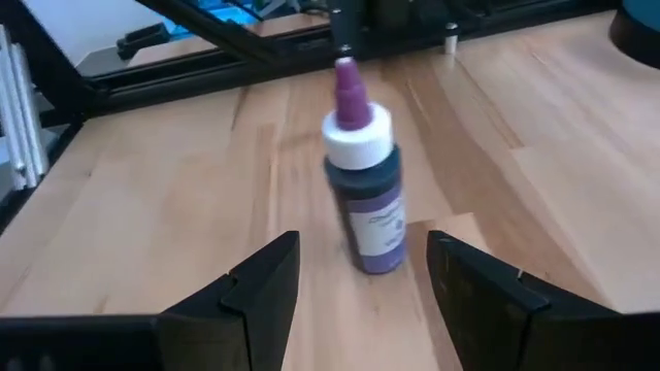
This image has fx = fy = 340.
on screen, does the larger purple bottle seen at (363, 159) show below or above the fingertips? above
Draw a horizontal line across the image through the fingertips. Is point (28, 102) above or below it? above
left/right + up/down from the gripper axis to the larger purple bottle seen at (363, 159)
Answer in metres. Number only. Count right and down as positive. (0.001, -0.020)
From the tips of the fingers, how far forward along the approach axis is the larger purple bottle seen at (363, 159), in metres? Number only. 0.030
